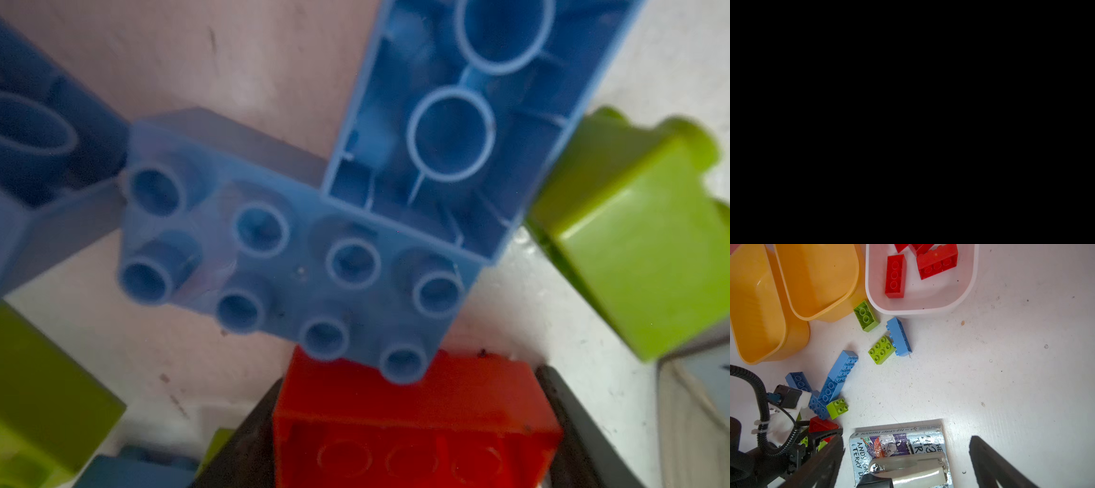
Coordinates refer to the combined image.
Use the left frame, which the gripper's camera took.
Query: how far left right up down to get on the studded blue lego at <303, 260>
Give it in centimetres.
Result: 1.4 to the left, then 5.6 up
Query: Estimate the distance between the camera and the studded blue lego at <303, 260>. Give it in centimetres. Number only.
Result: 5.8
